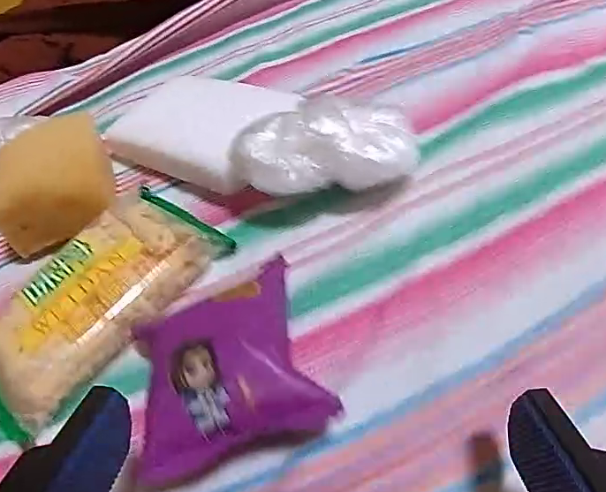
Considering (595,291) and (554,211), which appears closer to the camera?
(595,291)

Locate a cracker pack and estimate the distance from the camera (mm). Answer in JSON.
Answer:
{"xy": [91, 321], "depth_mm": 178}

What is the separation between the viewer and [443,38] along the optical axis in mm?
283

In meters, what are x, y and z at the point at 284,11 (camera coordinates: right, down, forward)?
(-0.014, -0.162, 0.354)

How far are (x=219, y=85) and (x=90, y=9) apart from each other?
0.903ft

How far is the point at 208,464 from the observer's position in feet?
0.488

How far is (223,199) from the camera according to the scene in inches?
9.15

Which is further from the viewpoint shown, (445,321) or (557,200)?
(557,200)

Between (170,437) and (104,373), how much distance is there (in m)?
0.058

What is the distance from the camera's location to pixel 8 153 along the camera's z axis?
0.246m

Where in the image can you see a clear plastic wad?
[329,149]

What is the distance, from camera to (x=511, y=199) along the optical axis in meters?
0.192

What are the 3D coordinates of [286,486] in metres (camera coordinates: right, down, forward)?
(-0.005, 0.066, 0.139)

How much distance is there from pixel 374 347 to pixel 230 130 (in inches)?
4.73

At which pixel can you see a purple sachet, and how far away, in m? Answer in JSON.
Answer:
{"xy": [223, 383], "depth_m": 0.137}

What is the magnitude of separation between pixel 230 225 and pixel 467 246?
9.5cm

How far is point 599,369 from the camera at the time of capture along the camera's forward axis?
0.137 meters

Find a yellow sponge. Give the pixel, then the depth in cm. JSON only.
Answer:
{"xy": [47, 180], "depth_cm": 22.2}

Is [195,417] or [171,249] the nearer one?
[195,417]

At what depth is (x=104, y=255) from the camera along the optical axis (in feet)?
0.645

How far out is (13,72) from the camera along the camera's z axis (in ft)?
1.509
